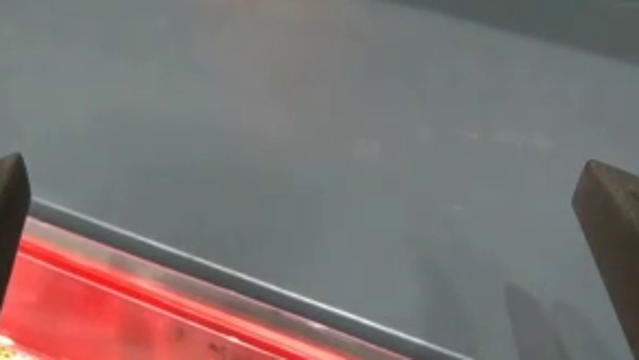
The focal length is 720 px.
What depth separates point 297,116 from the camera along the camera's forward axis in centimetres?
20.5

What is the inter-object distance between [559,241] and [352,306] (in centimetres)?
5.7

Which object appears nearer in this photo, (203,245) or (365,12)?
(203,245)

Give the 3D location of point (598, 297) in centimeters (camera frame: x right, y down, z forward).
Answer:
(6.6, 2.8, 17.7)

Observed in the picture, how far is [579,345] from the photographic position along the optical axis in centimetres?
16.5

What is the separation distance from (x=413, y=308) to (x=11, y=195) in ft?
0.312

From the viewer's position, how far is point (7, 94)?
0.201m

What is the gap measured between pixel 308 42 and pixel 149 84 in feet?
0.171

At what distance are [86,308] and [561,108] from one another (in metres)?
0.145

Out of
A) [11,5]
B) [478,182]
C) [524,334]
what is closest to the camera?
[524,334]

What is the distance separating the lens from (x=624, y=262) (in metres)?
0.109

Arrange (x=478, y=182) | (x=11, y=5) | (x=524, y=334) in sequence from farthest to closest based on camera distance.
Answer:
(x=11, y=5) > (x=478, y=182) > (x=524, y=334)

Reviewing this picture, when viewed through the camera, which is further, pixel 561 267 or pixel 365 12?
pixel 365 12

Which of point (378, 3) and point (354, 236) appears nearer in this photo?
point (354, 236)

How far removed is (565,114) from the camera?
214mm

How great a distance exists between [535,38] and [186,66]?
0.363ft

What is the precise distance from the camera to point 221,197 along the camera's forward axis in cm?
18.4

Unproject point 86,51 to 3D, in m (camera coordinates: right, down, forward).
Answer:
(-0.072, -0.040, 0.217)

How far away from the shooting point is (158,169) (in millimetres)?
188

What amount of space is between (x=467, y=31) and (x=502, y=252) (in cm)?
8.5

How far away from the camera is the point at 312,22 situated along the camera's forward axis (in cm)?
23.4

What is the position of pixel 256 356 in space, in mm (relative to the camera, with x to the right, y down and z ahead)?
(-15, 41, 164)

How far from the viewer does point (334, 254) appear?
175mm
